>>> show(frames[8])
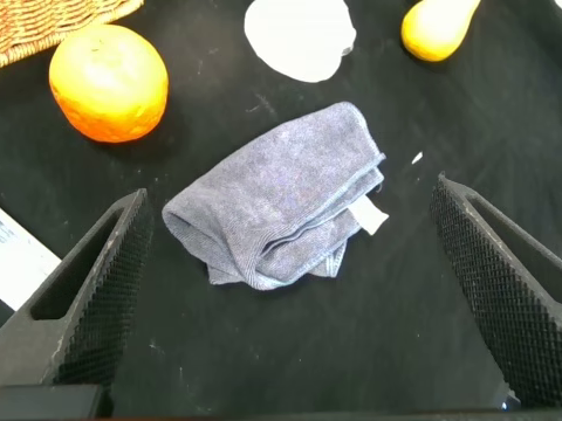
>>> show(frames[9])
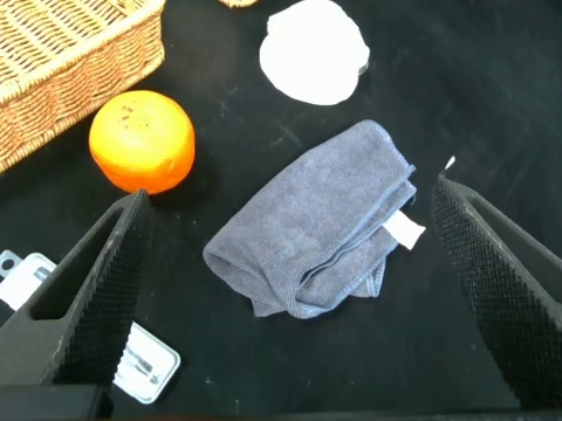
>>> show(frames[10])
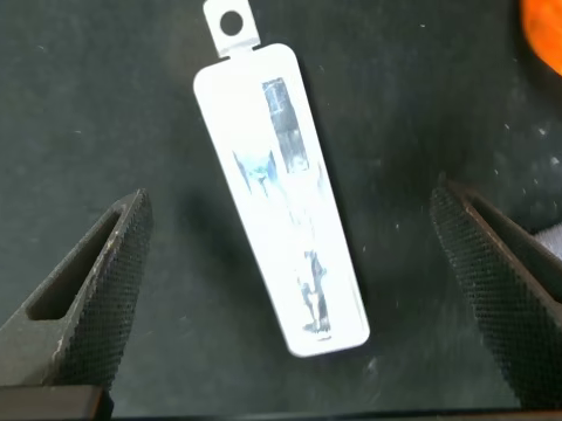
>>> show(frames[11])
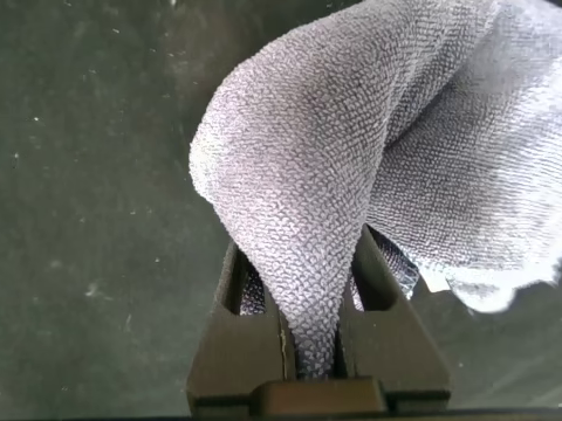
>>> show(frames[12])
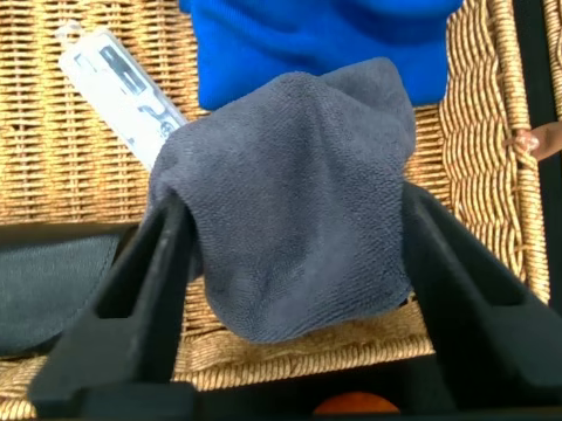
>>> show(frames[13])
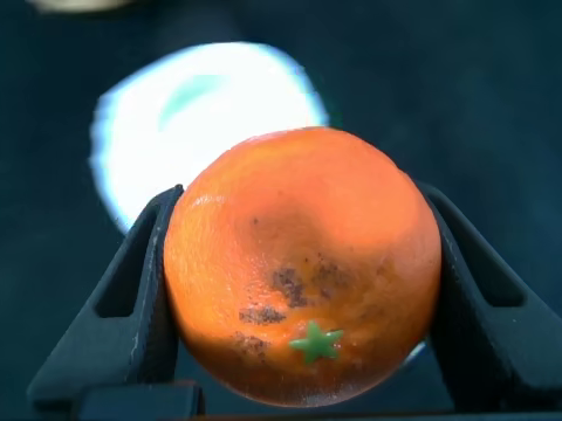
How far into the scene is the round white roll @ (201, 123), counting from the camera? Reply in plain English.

The z-distance from the camera to the round white roll @ (201, 123) is 19 centimeters.

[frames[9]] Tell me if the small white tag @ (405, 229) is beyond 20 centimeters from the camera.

Yes

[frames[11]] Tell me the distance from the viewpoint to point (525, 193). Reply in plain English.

The camera depth at point (525, 193) is 11 centimeters.

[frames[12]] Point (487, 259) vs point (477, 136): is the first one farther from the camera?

No

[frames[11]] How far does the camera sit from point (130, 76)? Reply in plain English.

Point (130, 76) sits 12 centimeters from the camera.

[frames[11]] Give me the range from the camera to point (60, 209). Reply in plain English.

Point (60, 209) sits 14 centimeters from the camera.

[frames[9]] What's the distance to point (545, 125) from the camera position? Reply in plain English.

Along the camera's viewing axis, point (545, 125) is 44 centimeters out.

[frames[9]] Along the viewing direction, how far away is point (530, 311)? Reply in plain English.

The camera sees point (530, 311) at a depth of 8 centimeters.

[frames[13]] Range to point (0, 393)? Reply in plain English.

Point (0, 393) is at a depth of 16 centimeters.

